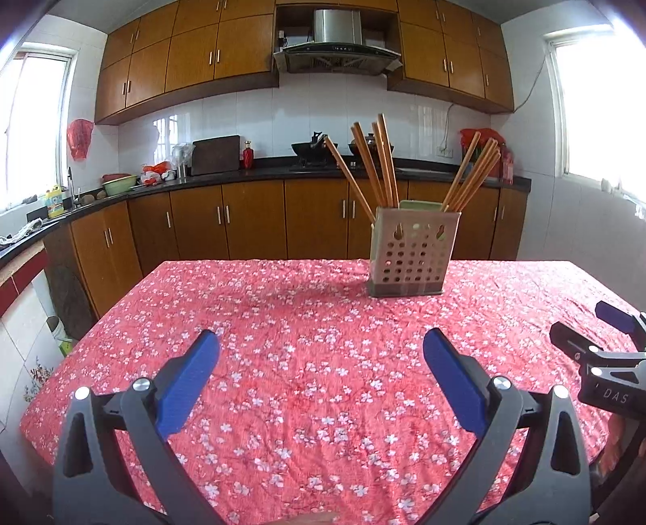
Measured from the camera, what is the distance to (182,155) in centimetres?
163.6

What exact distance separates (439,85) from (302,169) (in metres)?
1.235

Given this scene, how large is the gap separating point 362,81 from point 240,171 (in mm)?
1227

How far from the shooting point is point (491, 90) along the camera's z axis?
129.7 centimetres

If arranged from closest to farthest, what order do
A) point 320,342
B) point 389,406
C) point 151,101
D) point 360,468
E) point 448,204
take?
1. point 360,468
2. point 389,406
3. point 320,342
4. point 448,204
5. point 151,101

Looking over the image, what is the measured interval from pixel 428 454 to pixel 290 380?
0.154 metres

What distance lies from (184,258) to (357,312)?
1.520 meters

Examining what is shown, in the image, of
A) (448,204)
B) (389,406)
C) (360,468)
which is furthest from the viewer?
(448,204)

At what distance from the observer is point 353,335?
0.302 metres

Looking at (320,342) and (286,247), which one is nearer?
(320,342)

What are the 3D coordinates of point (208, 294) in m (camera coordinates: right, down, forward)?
(-0.192, 0.051, 0.385)

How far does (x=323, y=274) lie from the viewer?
455 millimetres

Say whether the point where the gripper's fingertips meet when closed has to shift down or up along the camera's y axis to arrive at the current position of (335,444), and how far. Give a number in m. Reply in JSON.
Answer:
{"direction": "down", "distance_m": 0.115}

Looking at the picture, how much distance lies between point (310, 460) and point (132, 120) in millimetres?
2712

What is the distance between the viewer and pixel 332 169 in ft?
4.657

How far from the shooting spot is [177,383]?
69 millimetres

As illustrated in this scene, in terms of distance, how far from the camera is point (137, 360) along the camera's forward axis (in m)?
0.229

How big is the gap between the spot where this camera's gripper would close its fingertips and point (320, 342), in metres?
0.171

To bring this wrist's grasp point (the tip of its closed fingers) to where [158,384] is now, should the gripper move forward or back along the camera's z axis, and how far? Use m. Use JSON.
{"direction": "back", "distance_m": 0.065}

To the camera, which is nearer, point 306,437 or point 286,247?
point 306,437

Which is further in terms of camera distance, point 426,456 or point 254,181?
point 254,181

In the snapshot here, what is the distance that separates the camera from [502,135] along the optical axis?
1627 millimetres

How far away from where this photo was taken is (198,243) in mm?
1470

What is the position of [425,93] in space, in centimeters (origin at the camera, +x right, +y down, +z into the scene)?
(85.2, -140.7, 156.5)

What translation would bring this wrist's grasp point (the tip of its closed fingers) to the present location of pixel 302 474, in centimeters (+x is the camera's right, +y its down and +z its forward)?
(-1.5, 12.7, 0.9)

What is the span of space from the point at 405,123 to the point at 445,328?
6.560ft

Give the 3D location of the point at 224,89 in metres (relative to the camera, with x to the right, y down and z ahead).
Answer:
(-0.755, -1.342, 1.459)
